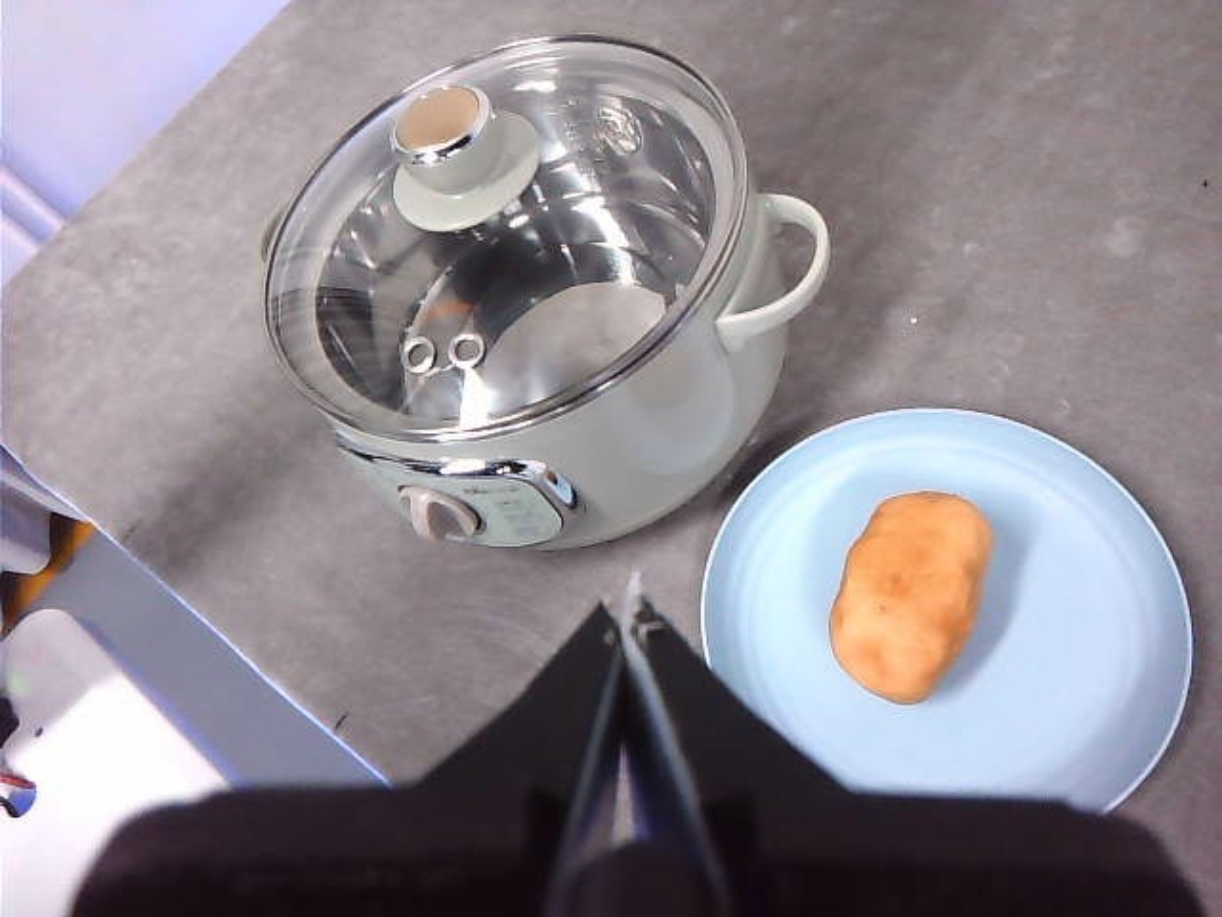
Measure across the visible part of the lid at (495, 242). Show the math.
True span ~ 23.6 cm
Edge pixels: (277, 352), (731, 124)
Apparent span = sqrt((731 - 277)**2 + (352 - 124)**2) = 508 px
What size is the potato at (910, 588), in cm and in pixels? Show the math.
True span ~ 8.9 cm
Edge pixels: (880, 695), (938, 493)
Apparent span = sqrt((938 - 880)**2 + (695 - 493)**2) = 210 px
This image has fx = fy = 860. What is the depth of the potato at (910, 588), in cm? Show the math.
Distance from the camera = focal length * true span / apparent span = 860 * 8.9 / 210 = 36.4 cm
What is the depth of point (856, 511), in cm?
42.5
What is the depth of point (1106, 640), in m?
0.369
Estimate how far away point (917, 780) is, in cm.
36.4
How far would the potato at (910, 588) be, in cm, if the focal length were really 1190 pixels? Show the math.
Distance from the camera = focal length * true span / apparent span = 1190 * 8.9 / 210 = 50.4 cm
